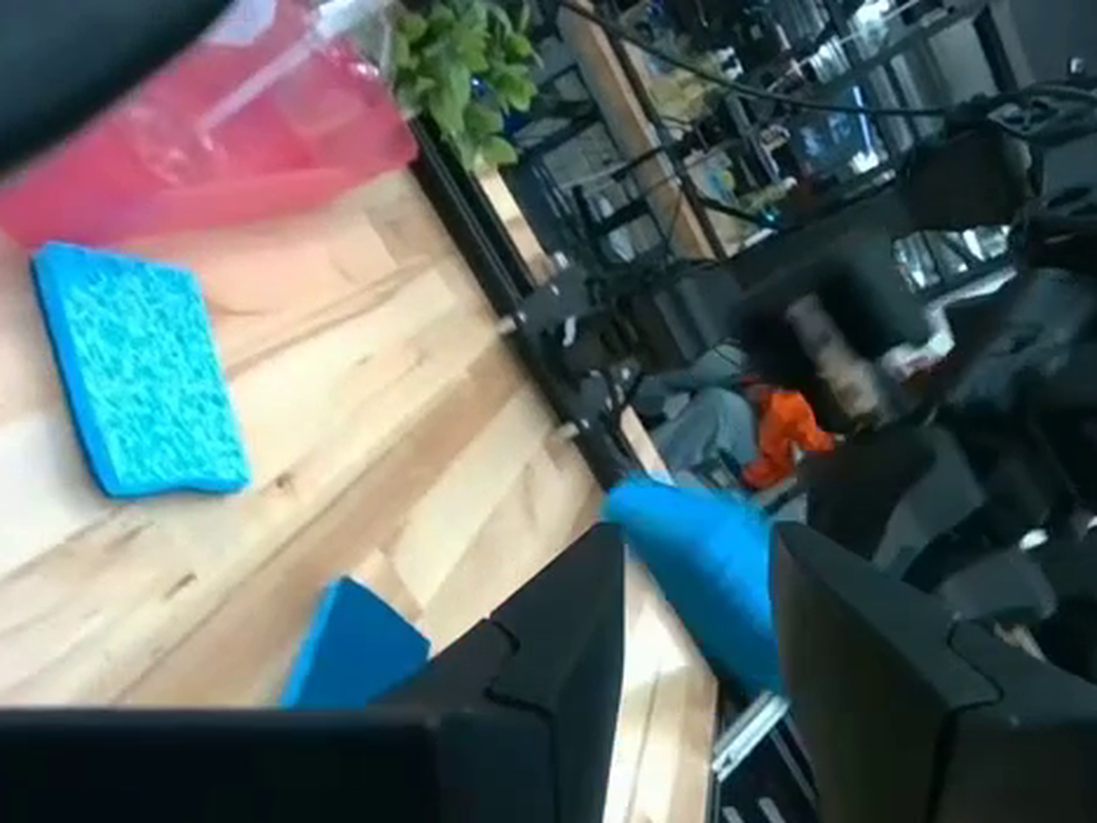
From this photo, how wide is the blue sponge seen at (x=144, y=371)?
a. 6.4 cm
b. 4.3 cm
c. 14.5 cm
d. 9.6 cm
a.
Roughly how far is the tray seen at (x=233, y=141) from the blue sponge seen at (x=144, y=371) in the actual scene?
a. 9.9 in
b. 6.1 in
b.
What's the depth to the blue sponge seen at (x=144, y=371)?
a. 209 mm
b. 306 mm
b.
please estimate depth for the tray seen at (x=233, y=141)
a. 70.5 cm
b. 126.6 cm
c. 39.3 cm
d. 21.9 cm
c.
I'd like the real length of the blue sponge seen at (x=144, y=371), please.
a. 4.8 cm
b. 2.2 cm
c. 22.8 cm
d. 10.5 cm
d.
